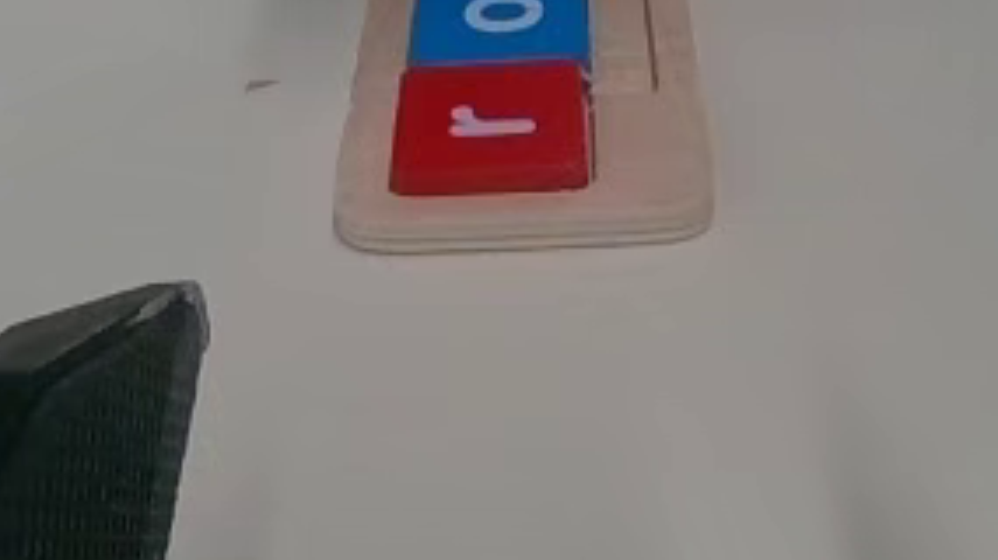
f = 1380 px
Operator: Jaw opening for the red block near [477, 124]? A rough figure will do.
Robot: ~3 centimeters
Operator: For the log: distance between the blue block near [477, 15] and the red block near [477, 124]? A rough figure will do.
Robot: ~3 centimeters
